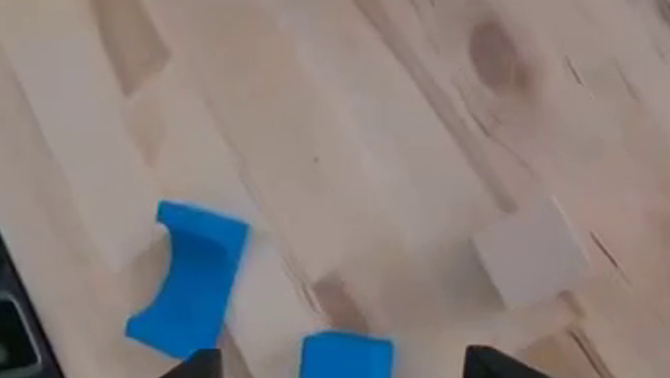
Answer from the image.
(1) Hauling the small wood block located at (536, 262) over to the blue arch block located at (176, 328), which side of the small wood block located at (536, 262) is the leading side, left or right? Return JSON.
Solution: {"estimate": "left"}
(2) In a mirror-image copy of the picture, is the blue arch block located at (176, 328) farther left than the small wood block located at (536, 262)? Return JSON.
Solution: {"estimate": "no"}
